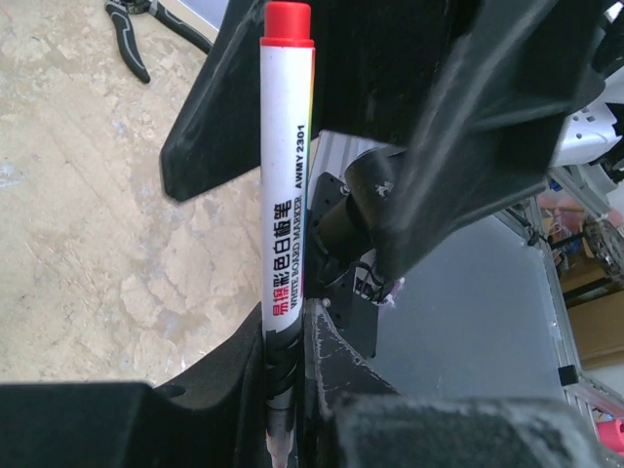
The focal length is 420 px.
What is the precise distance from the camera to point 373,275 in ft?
1.538

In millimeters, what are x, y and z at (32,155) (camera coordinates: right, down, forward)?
(-222, -62, 331)

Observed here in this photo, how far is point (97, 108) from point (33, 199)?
115 millimetres

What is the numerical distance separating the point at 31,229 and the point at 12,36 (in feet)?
0.636

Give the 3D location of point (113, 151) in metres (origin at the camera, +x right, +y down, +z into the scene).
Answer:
(-0.179, -0.074, 0.377)

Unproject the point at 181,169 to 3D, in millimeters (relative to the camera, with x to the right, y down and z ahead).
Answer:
(-33, -17, 107)

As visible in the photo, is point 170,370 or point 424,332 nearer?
point 170,370

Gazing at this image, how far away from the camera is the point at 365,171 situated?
38.9 cm

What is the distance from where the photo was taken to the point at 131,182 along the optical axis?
37.3 cm

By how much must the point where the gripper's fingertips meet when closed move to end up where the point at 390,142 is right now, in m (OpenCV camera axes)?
(0.035, -0.058, 0.004)

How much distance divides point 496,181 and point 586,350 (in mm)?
2611

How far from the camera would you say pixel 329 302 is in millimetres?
424

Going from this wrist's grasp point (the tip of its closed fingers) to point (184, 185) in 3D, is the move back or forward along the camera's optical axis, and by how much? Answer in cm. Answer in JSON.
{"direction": "back", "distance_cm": 3.8}

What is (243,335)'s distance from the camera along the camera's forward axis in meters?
0.106

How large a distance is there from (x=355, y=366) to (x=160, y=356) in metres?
0.268

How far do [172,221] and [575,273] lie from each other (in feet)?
8.063

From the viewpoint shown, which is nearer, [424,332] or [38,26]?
[38,26]

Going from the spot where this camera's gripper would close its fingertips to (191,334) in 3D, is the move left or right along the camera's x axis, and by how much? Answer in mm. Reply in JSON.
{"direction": "left", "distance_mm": 91}

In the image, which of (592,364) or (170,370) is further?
(592,364)

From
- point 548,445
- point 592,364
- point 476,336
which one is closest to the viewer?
point 548,445

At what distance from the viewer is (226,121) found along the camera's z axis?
4.57 inches

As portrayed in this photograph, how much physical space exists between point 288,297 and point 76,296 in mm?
260

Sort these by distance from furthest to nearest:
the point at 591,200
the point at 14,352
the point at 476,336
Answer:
1. the point at 591,200
2. the point at 476,336
3. the point at 14,352

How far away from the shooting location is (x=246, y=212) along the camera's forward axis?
0.438 meters

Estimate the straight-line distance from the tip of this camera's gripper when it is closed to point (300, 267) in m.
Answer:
0.050

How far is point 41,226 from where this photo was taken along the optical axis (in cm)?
31.0

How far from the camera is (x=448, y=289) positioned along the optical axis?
58.6 centimetres
